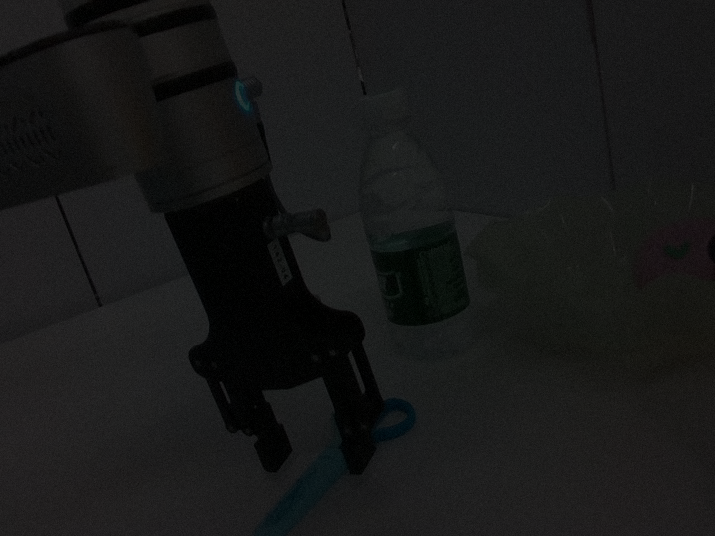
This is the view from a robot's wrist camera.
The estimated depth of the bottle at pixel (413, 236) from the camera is 0.43 meters.
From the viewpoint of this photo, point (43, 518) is 0.39 meters away.
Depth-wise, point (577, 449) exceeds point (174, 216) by 0.05 meters.
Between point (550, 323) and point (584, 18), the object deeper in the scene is point (584, 18).
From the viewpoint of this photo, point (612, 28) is 0.53 meters away.
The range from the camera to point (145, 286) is 0.82 meters.
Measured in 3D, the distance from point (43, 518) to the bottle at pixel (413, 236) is 0.27 meters.
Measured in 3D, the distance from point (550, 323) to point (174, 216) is 0.24 meters.
